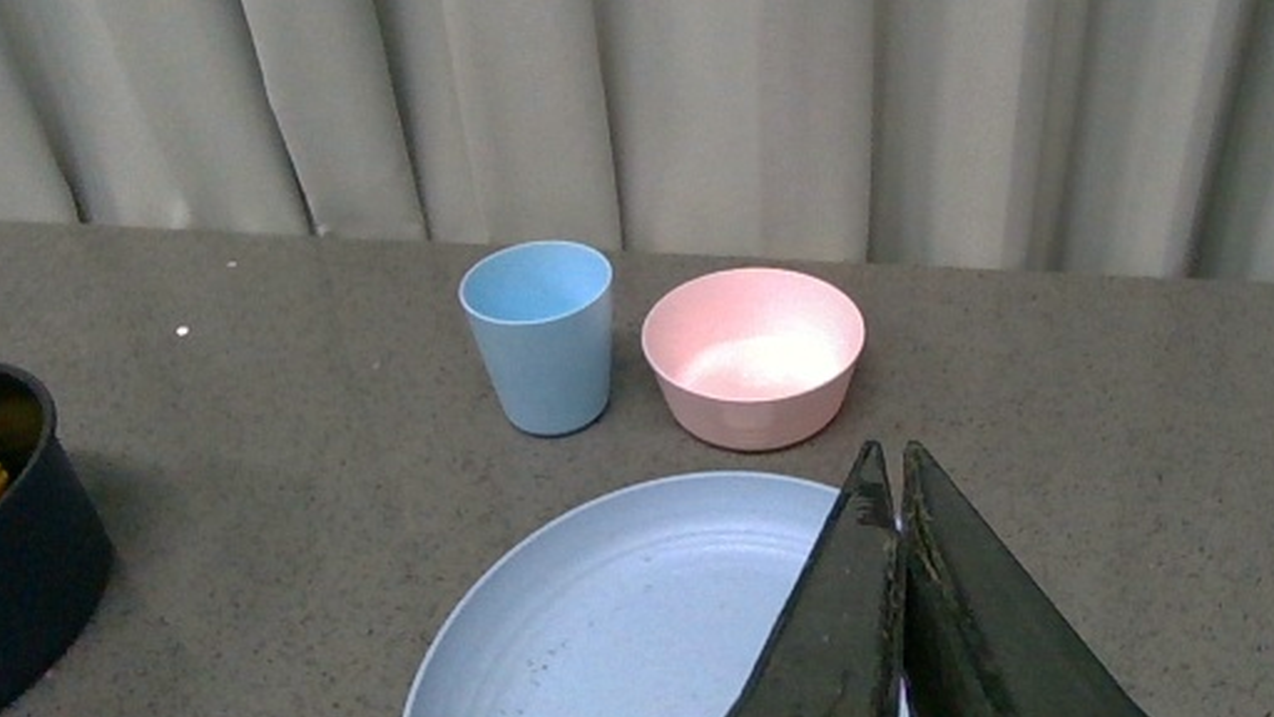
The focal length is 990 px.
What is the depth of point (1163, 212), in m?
0.65
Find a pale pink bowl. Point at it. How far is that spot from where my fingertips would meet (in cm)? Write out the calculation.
Where the fingertips would meet: at (863, 466), depth ≈ 10.0 cm
Pale pink bowl: at (752, 349), depth ≈ 58.1 cm
Forward = object depth - fingertip depth = 58.1 - 10.0 = 48.1 cm
Right of the fingertips ≈ -2.7 cm
Down from the fingertips ≈ 4.0 cm
Total distance = √(forward² + right² + down²) = √(48.1² + (-2.7)² + 4.0²) = 48.3 cm
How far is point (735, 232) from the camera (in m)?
0.68
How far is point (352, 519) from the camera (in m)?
0.48
